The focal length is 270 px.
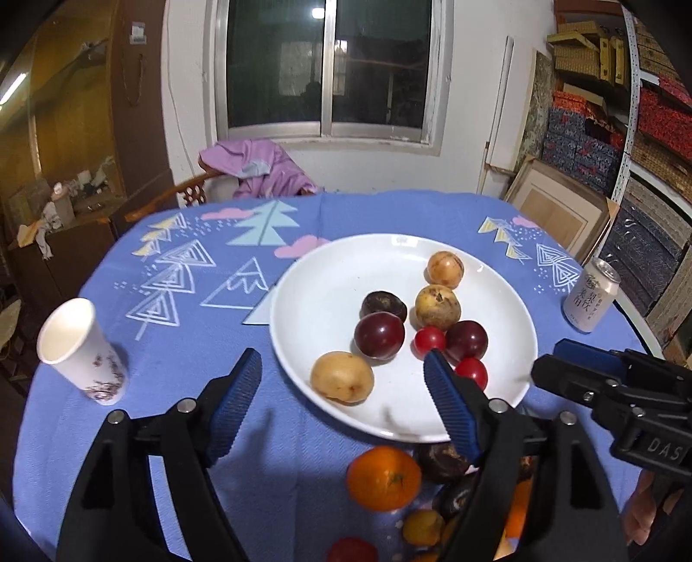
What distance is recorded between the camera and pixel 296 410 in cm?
18.9

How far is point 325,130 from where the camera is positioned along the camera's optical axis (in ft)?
3.884

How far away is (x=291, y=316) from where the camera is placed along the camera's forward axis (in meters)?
0.236

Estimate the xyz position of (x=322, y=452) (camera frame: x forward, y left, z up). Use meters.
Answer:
(0.163, 0.014, -0.120)

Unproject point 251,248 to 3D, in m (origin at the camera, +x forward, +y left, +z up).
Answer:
(0.351, 0.125, 0.050)

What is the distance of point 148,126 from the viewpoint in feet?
2.536

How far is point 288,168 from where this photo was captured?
2.903 feet

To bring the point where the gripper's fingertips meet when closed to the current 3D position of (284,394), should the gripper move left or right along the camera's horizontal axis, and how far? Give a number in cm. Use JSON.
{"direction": "left", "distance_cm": 4.6}

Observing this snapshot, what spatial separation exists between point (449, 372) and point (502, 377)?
0.148m

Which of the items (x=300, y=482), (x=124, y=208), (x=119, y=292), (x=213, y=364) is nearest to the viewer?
(x=300, y=482)

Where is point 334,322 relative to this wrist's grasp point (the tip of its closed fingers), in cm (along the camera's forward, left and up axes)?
(12.3, 0.7, -0.1)

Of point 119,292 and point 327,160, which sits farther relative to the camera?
point 327,160

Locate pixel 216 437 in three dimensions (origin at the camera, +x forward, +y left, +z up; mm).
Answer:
(63, 37, -45)

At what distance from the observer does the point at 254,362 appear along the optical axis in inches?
4.01

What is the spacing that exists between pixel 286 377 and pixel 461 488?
0.163 m

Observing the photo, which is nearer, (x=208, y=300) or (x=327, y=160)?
(x=208, y=300)

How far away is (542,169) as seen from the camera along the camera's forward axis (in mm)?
1011

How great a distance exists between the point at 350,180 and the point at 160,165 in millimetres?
954

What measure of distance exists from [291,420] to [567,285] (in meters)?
0.448

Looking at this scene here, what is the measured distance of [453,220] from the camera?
449 mm

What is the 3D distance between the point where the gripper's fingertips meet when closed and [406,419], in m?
0.091

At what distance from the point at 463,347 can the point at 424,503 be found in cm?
12.9

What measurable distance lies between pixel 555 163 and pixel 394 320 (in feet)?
5.152

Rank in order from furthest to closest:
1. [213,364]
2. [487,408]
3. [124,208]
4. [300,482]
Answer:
[124,208] → [213,364] → [300,482] → [487,408]

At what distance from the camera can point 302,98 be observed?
1089 millimetres

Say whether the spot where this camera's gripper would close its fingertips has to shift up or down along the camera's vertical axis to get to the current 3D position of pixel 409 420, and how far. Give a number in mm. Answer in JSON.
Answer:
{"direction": "down", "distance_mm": 65}

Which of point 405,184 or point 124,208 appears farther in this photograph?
point 405,184
